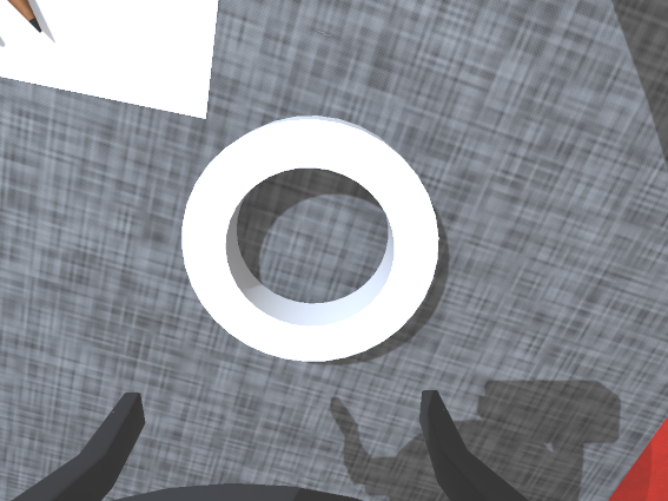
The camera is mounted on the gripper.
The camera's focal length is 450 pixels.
Input: Okay, pixel (132, 206) versus pixel (356, 422): which one's closer to the camera? Answer in JSON.
Output: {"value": "pixel (132, 206)"}
Input: Of pixel (617, 473) and pixel (437, 308), is the latter farther from the camera? Answer in JSON.
Output: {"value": false}
Input: what's the real distance pixel (356, 422) to pixel (577, 212)
I need it in cm. Answer in JSON.
Output: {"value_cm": 16.6}
